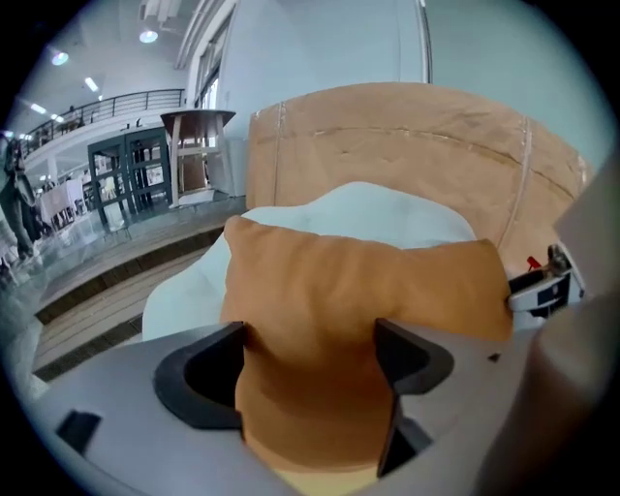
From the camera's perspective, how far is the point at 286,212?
0.326m

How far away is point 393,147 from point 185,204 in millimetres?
1460

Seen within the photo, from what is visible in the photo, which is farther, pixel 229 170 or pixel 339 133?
pixel 229 170

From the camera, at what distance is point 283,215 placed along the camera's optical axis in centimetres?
32.1

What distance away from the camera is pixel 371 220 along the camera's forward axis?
304 millimetres

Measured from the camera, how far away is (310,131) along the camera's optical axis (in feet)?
2.194

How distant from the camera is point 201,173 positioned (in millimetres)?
1796

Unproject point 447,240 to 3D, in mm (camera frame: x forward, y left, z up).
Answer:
(266, -313, 15)

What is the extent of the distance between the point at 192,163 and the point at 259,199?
63.24 inches

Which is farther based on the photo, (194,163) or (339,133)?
(194,163)

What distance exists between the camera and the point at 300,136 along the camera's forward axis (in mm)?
712

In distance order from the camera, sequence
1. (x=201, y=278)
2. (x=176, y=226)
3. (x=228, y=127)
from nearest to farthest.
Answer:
(x=201, y=278), (x=176, y=226), (x=228, y=127)

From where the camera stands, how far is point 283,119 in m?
0.731

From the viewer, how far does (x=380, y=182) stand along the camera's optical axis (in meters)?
0.569

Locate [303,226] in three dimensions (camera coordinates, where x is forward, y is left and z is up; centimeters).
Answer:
(31.6, 1.8, 4.6)

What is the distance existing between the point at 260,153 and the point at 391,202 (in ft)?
3.405

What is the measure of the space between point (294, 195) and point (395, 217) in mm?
702
